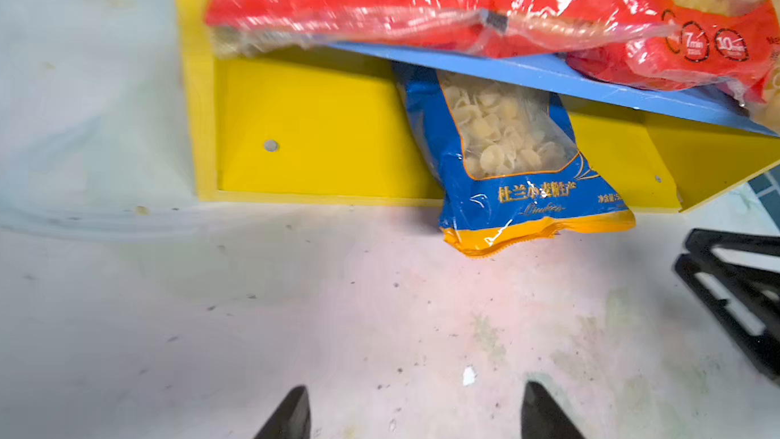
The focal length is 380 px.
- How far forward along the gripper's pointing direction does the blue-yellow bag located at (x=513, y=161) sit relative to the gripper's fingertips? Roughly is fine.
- ~20 cm
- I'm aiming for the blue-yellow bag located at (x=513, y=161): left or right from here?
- right
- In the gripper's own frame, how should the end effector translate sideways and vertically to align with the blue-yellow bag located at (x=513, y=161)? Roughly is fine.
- right: 8 cm, then down: 3 cm
